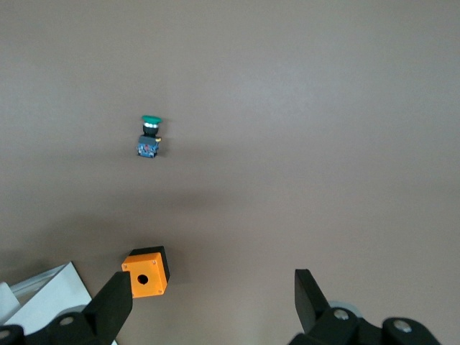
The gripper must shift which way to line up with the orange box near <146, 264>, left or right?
left
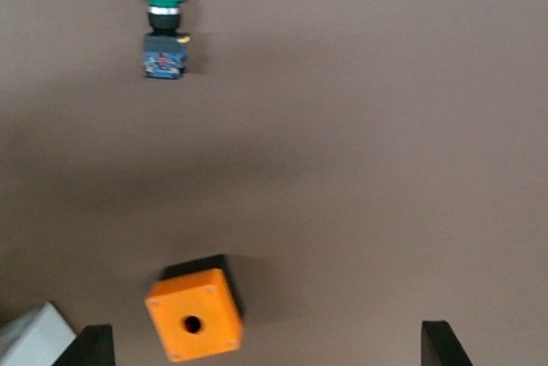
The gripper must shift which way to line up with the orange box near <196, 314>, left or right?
left
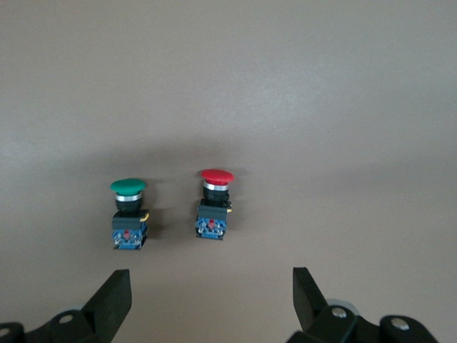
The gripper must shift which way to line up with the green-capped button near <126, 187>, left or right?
left
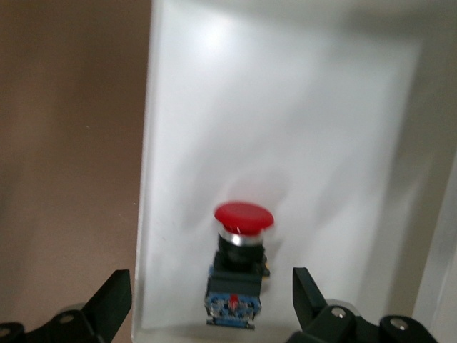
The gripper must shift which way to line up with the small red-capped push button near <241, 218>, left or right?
right
